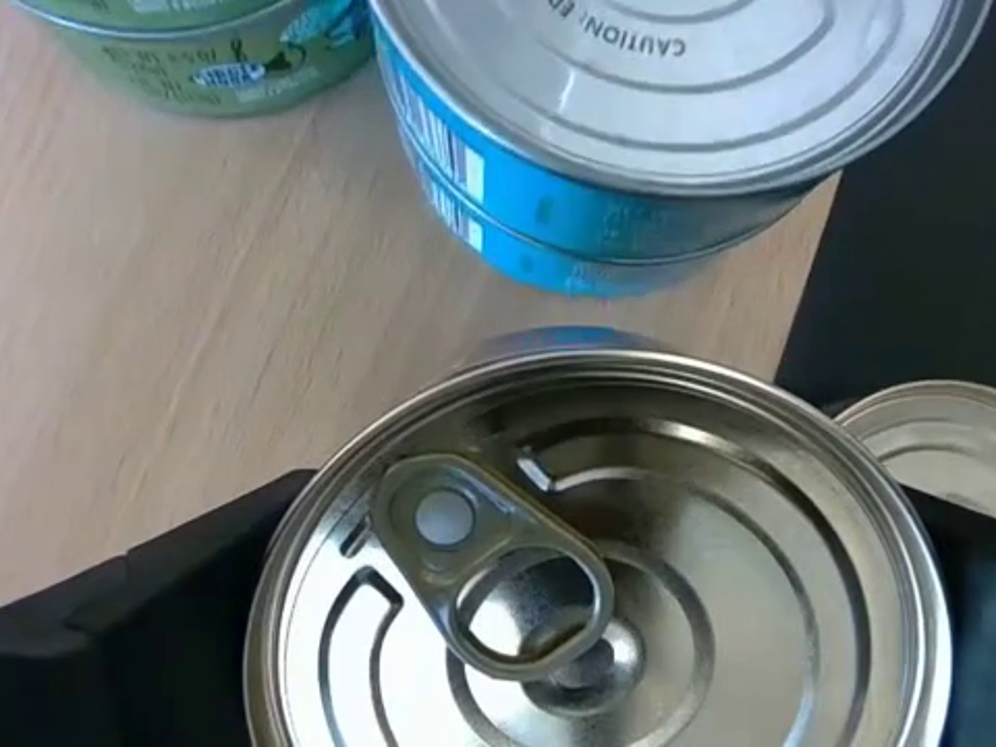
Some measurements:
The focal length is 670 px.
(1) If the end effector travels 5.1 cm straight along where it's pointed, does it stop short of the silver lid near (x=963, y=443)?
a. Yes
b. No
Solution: b.
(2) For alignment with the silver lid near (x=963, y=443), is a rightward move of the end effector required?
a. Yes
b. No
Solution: a.
